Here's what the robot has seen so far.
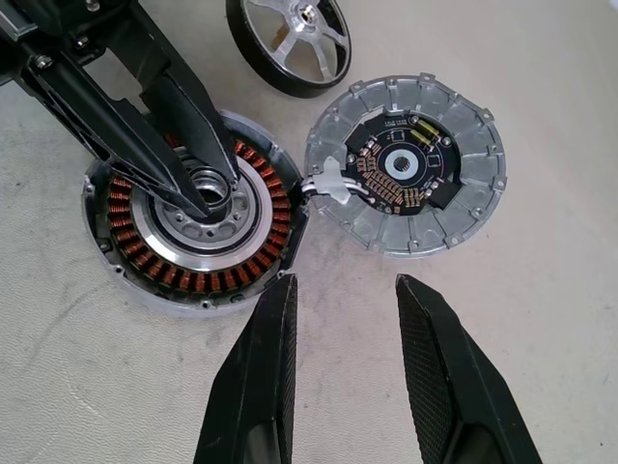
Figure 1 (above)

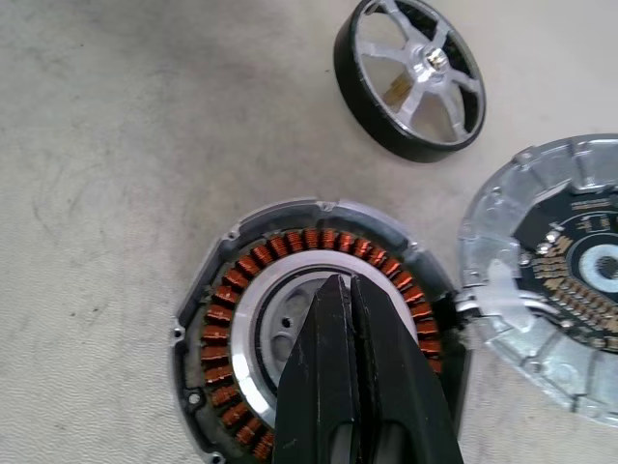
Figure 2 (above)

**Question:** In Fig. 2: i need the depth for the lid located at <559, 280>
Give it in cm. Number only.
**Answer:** 12.2

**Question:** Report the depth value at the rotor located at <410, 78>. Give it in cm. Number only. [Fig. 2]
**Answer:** 17.0

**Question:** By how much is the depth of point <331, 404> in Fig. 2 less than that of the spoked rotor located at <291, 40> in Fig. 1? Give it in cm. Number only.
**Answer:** 15.3

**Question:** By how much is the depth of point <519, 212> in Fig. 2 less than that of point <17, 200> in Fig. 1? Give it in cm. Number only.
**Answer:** 2.5

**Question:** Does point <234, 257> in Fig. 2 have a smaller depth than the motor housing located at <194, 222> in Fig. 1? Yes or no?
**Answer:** Yes.

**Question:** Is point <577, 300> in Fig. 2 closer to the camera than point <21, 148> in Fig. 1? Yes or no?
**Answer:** Yes.

